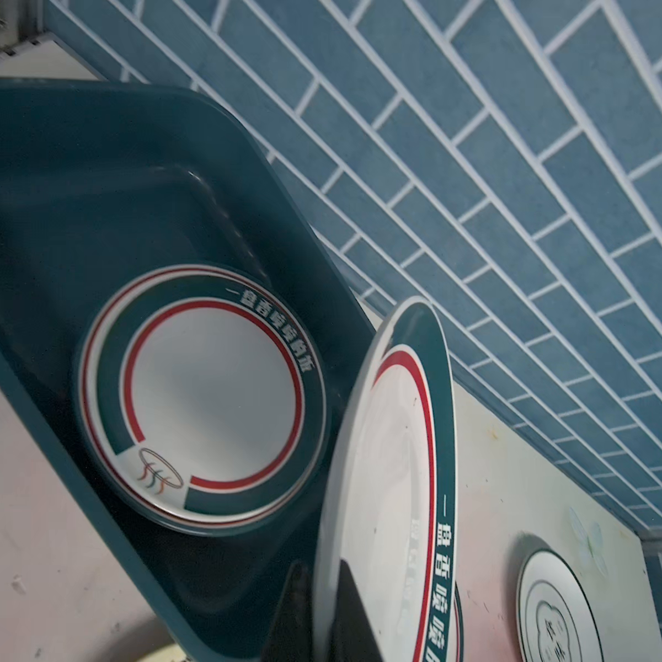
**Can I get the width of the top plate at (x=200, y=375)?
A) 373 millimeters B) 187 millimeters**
B

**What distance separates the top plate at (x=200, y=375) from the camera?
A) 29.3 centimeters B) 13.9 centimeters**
A

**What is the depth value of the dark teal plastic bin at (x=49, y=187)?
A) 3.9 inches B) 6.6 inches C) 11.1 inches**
C

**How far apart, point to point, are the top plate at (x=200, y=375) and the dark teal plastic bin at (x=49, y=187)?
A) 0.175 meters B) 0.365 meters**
A

